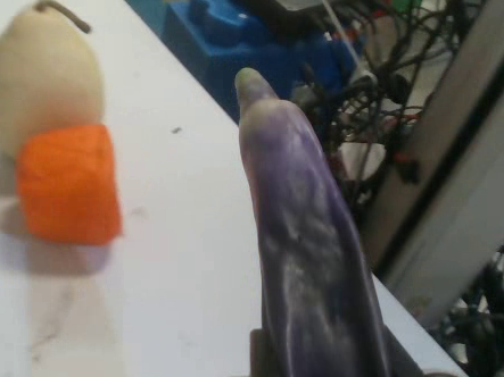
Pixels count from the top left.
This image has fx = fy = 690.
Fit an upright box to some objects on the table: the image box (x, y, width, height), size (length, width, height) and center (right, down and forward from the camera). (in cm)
1. orange cube: [18, 124, 104, 121]; [5.2, 4.1, 5.9]; [-9.6, 0.2, 36.1] cm

